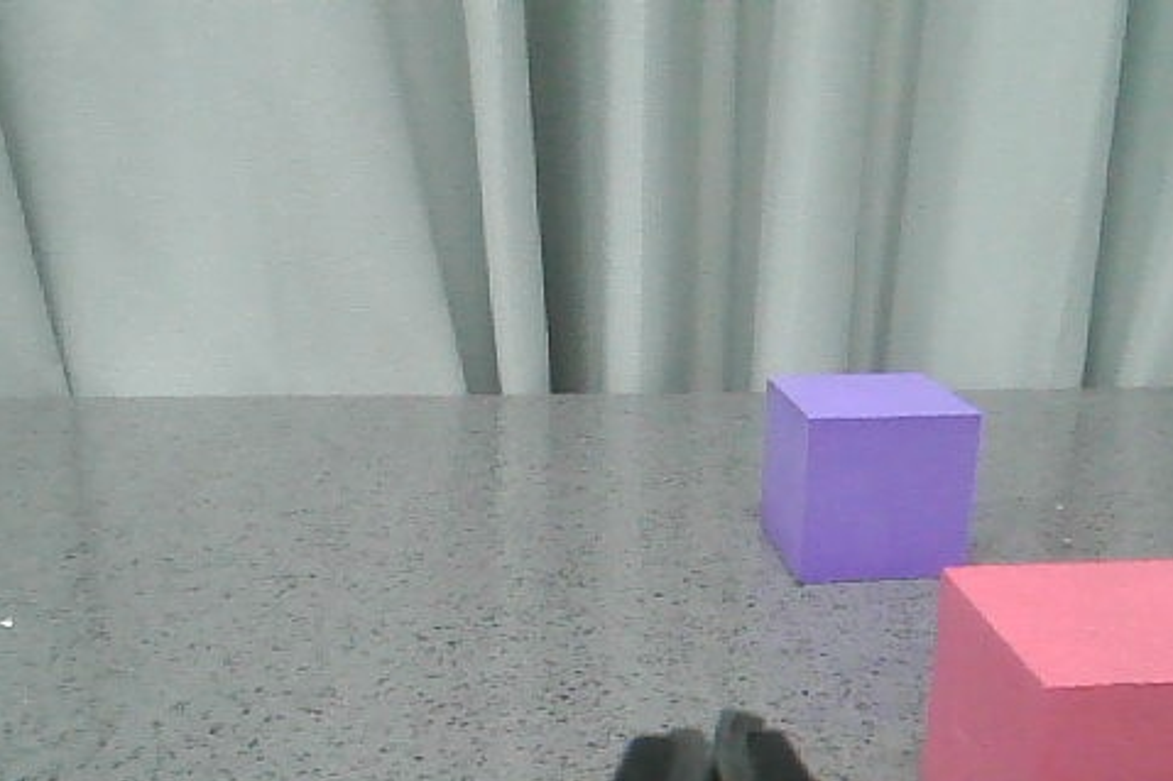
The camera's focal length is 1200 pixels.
Filling the blank in 'the purple cube at pixel (x=873, y=473) is to the ___ of the pink-red cube at pixel (x=1125, y=738)', which word makes it true, left or right? -> left
Measuring distance in pixels from the image's bottom edge, which of the pink-red cube at pixel (x=1125, y=738) or the purple cube at pixel (x=873, y=473) is farther? -> the purple cube
In a horizontally flipped print of this photo, which half, right or left, should you tell a friend to check for the pink-red cube at pixel (x=1125, y=738)? -> left
If objects in the photo were listed from top to bottom, which of the purple cube at pixel (x=873, y=473) or the pink-red cube at pixel (x=1125, y=738) would come earlier? -> the purple cube
